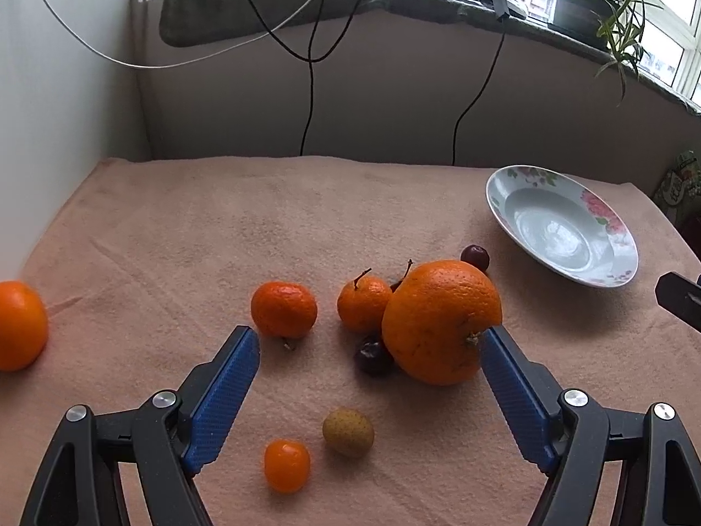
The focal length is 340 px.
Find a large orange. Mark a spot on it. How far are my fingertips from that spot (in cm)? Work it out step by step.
Where the fingertips would meet: pixel (369, 327), depth ~ 13.1 cm
Large orange: pixel (439, 309), depth ~ 16.7 cm
Forward = object depth - fingertip depth = 16.7 - 13.1 = 3.6 cm
Right of the fingertips ~ 3.5 cm
Down from the fingertips ~ 0.1 cm
Distance = sqrt(forward**2 + right**2 + down**2) = sqrt(3.6**2 + 3.5**2 + 0.1**2) = 5.0 cm
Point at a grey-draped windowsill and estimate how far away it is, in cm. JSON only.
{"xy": [191, 21], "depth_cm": 33.9}
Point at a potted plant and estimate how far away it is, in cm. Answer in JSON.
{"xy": [598, 11], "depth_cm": 37.6}
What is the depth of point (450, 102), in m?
0.476
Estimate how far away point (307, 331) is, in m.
0.201
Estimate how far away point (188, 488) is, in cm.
4.4
